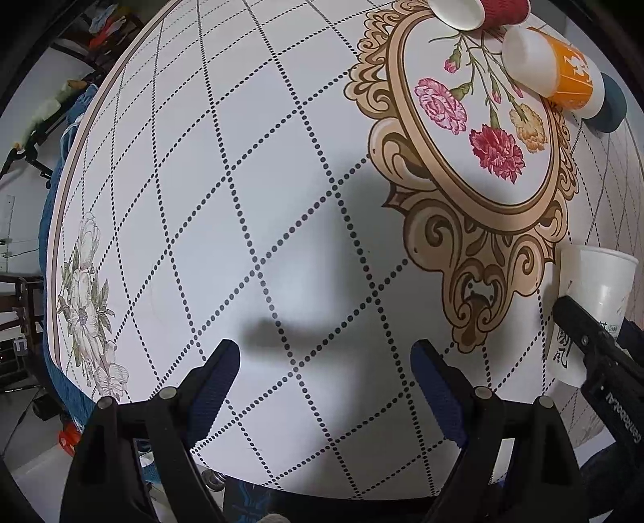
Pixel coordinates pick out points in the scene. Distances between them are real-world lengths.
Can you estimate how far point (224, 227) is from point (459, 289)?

approximately 147 millimetres

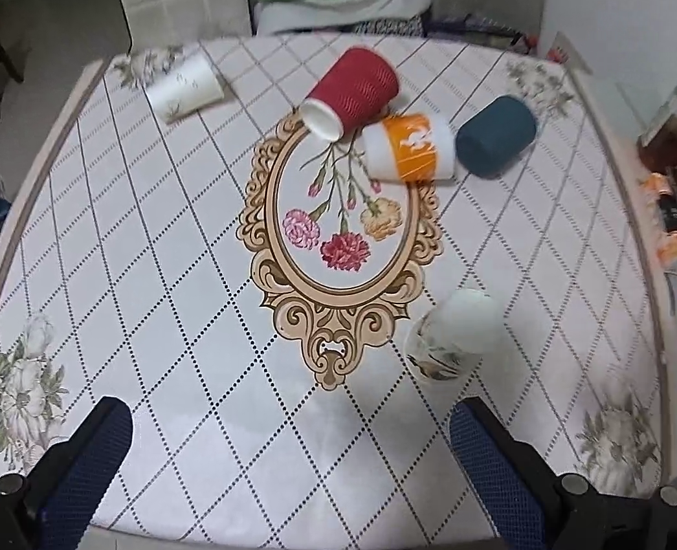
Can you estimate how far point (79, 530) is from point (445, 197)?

approximately 447 millimetres

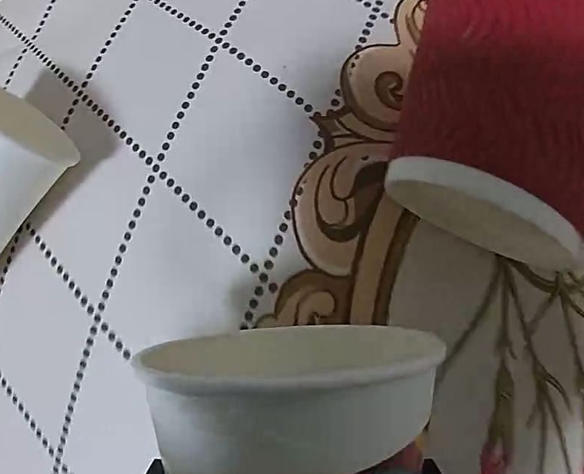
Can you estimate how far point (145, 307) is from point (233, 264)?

approximately 41 millimetres

